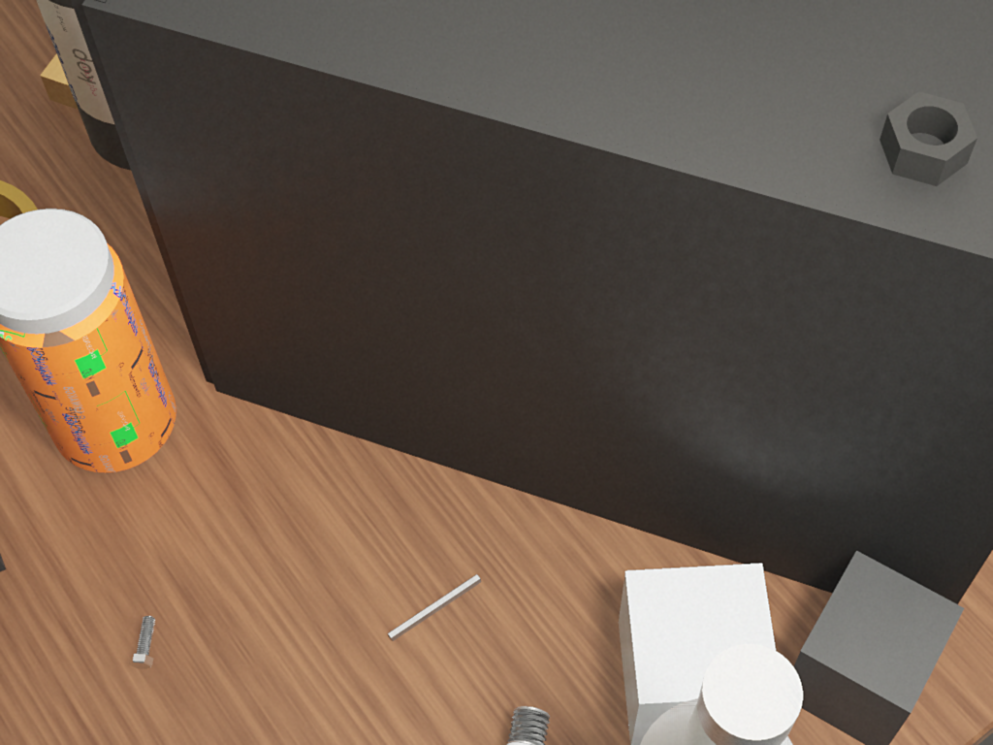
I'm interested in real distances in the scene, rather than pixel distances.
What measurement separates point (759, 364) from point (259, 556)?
28.1 cm

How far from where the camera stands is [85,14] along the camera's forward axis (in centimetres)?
55.0

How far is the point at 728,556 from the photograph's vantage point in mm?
728

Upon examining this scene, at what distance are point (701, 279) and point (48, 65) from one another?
0.486 meters

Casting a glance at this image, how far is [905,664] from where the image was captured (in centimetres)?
64.1

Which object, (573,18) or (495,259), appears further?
(495,259)

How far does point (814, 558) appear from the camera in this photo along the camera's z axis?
0.698m

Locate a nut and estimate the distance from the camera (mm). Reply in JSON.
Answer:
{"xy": [935, 123], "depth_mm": 504}

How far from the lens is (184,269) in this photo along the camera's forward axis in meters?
0.685

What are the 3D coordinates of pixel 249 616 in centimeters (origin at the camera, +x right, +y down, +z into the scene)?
(-11.7, 11.6, 72.0)

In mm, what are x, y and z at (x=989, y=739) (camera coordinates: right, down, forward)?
(463, 345, 1424)

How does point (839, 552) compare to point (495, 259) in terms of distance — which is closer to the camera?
point (495, 259)

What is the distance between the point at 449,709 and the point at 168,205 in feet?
0.851

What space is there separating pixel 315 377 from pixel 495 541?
4.64 inches

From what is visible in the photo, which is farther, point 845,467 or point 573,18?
point 845,467

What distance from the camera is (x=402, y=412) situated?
72.6 centimetres

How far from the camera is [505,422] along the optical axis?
0.696m

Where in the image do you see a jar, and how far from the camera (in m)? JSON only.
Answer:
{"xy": [80, 342], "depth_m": 0.657}

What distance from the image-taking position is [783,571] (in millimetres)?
721
